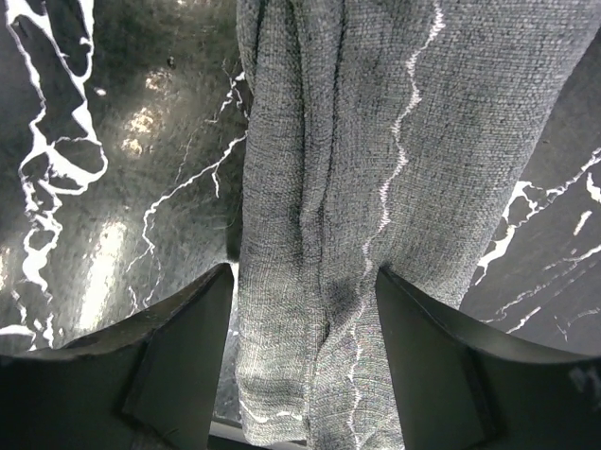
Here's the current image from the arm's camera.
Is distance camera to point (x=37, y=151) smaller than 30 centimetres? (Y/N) Y.
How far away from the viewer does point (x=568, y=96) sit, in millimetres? 117
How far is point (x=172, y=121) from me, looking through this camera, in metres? 0.124
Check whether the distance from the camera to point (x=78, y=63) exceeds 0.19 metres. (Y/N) N.
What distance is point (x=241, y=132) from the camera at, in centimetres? 12.6
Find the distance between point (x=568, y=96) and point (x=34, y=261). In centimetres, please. 21.2
